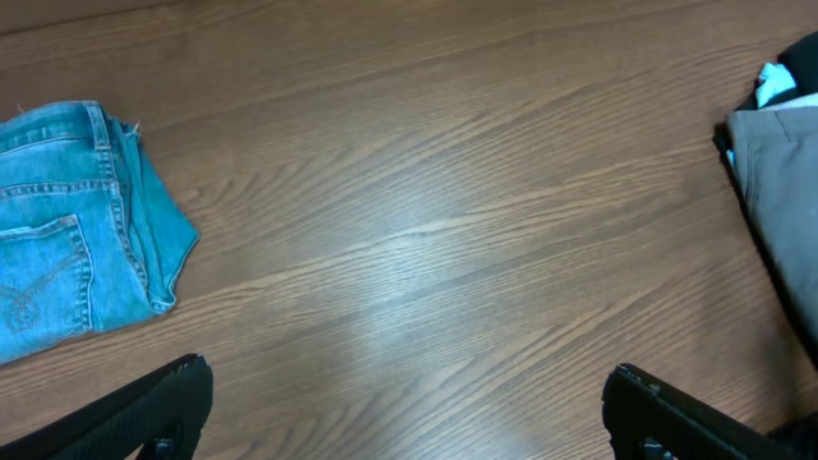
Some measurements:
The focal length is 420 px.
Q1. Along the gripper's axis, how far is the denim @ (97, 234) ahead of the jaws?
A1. approx. 0.290 m

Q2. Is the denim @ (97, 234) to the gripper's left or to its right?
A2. left

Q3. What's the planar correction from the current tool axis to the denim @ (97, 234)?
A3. left: 0.308 m, then down: 0.109 m

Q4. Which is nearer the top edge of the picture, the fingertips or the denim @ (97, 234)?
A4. the denim @ (97, 234)

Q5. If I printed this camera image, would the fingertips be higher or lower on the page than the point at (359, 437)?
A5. higher

